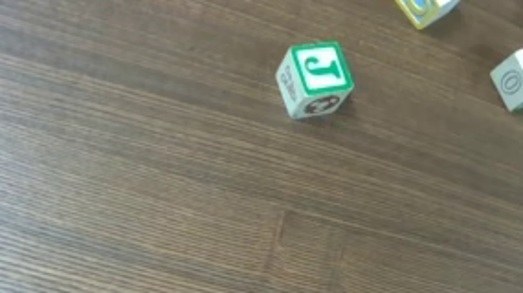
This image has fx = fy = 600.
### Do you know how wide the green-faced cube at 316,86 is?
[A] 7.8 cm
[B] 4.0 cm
B

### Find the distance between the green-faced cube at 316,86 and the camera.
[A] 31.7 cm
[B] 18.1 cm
A

